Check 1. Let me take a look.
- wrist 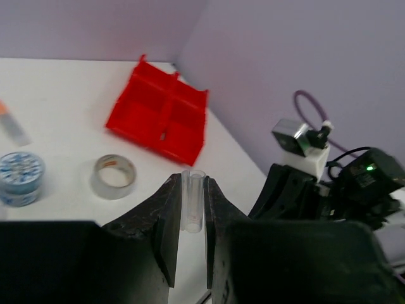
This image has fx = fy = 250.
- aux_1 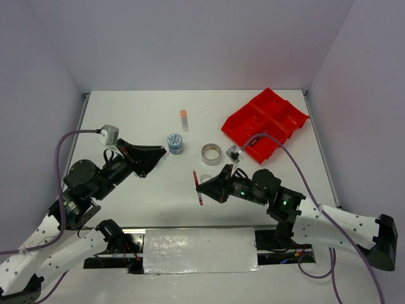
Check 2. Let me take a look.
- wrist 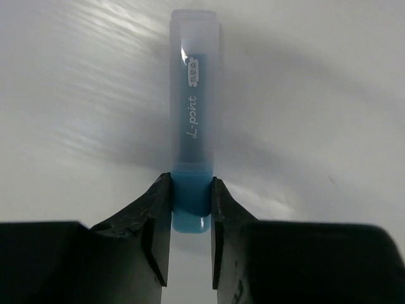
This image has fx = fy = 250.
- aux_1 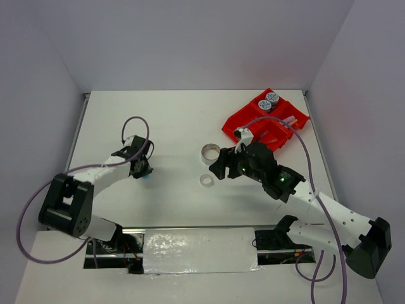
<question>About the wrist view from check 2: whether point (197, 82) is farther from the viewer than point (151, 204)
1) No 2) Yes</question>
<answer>2</answer>
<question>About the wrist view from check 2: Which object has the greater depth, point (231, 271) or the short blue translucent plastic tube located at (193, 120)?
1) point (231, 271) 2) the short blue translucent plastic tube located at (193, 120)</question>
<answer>2</answer>
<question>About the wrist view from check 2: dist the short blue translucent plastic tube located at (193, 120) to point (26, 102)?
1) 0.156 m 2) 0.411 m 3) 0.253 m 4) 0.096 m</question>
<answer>4</answer>
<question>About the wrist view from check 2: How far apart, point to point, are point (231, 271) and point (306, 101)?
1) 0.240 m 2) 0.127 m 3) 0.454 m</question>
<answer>2</answer>
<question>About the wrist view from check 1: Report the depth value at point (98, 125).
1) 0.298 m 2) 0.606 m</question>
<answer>2</answer>
